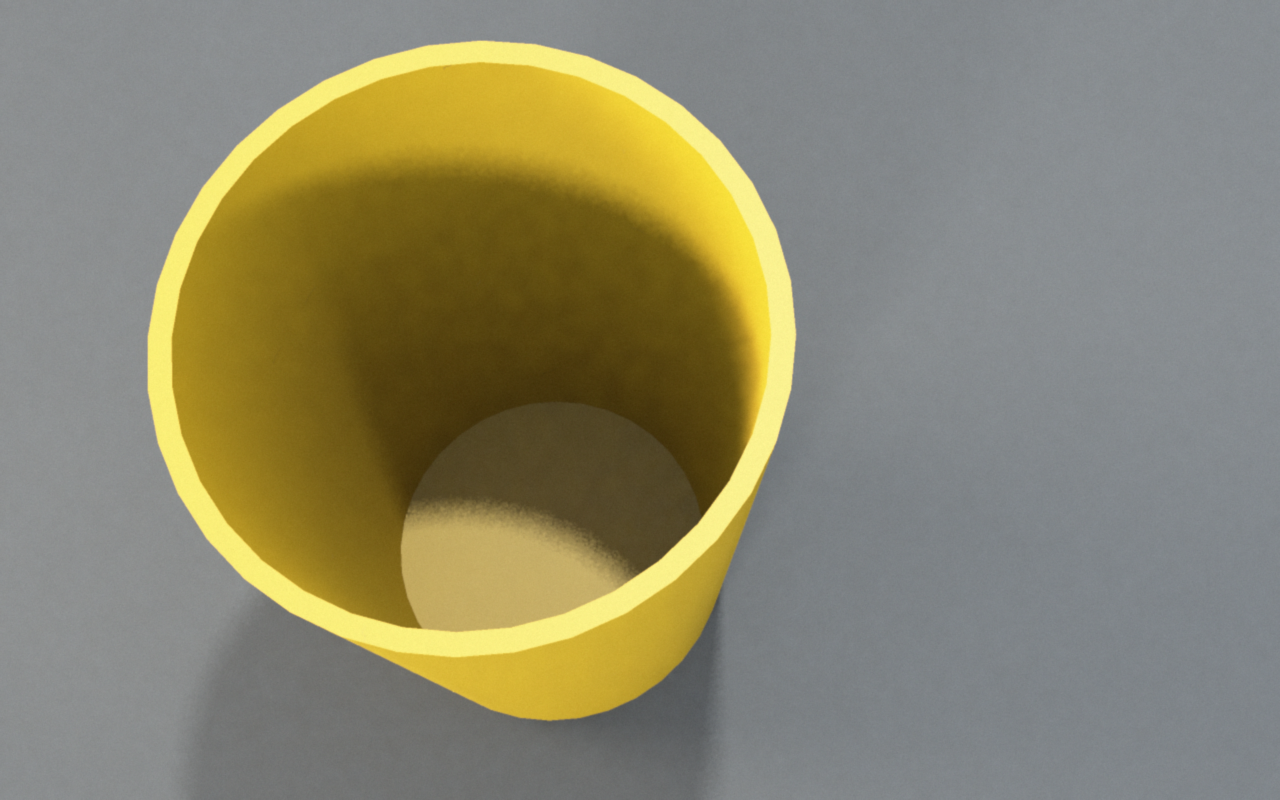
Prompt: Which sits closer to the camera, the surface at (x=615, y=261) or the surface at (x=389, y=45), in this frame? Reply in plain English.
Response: The surface at (x=615, y=261) is nearer the lens.

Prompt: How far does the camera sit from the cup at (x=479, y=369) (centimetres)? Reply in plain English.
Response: 38.4 cm from the camera.

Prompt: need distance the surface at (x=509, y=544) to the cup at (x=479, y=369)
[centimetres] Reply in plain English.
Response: 3.1 cm or so.

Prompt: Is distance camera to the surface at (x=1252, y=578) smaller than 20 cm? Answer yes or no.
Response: No

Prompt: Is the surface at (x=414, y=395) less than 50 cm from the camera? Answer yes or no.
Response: Yes

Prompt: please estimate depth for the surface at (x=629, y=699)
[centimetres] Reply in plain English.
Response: I'd say 38.6 cm.

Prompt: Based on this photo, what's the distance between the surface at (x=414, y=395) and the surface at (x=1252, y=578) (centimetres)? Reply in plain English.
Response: Close to 14.0 cm.

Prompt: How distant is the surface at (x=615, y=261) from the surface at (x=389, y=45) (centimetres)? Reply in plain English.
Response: About 10.1 cm.

